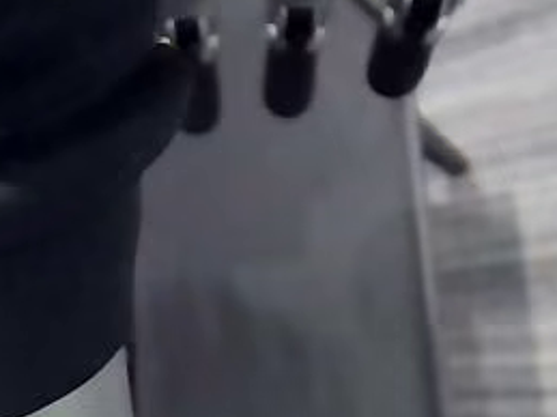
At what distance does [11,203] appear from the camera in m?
0.072

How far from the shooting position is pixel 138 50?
7.7 centimetres

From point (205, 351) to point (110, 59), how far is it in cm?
19.3

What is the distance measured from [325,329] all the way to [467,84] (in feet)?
1.428

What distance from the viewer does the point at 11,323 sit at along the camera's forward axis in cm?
8.2

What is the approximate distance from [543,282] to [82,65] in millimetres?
617

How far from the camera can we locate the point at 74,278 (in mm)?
85

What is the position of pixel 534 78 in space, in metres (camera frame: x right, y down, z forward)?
(0.247, -0.127, 0.646)

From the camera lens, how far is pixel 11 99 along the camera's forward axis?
0.067 m

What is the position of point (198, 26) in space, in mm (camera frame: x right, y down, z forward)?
(-21, -47, 167)

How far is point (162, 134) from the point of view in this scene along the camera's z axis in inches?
3.28

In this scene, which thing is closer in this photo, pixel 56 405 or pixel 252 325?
pixel 56 405

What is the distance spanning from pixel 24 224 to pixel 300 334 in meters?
0.246

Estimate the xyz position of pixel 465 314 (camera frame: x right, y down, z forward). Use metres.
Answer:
(0.183, 0.104, 0.661)

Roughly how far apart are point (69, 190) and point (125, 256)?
0.019 m

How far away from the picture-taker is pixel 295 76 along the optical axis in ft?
0.621

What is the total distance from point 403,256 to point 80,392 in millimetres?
351

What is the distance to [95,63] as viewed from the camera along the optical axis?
0.237ft

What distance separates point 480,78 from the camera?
0.677 meters
